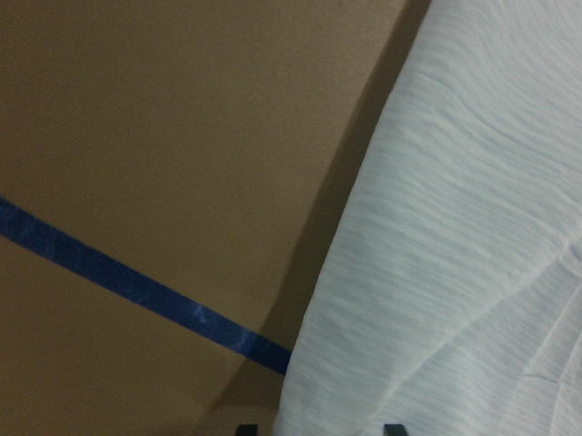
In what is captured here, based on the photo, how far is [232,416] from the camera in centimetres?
16.6

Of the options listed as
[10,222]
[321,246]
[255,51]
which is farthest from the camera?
[321,246]

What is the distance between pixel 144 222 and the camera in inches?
5.71

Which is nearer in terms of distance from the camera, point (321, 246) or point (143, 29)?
point (143, 29)

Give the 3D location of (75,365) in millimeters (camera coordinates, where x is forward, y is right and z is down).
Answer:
(142, -73, 49)

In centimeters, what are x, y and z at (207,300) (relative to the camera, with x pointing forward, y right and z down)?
(15.7, -3.1, 3.0)

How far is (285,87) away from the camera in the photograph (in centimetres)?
15.7

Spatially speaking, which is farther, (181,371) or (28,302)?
(181,371)

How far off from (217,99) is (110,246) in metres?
0.06

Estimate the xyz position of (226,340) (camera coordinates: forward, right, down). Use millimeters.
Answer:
(161, -25, 46)

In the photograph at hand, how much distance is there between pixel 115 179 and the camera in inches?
5.50

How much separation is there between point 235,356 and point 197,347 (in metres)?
0.02

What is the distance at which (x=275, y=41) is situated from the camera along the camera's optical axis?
0.15m

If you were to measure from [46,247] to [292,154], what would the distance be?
0.09 m

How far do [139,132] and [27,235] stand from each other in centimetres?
4.8

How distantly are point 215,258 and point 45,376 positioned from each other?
0.07 metres

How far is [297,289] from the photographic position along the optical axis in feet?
0.56

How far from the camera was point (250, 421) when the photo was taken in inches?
6.67

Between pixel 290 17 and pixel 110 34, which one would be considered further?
pixel 290 17

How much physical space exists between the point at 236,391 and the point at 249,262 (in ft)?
0.17

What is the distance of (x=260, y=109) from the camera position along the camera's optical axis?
0.15m

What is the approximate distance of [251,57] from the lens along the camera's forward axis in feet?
0.49

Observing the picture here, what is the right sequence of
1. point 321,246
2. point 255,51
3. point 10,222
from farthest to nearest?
1. point 321,246
2. point 255,51
3. point 10,222
